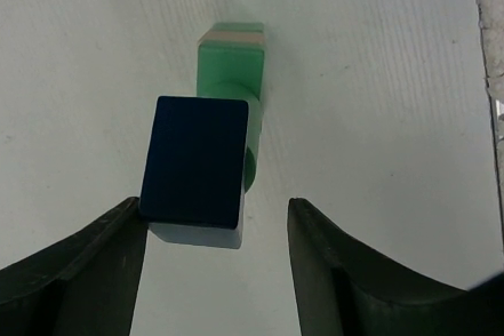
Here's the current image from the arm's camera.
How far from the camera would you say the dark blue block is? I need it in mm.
136 millimetres

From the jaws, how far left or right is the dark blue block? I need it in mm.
5 millimetres to the left

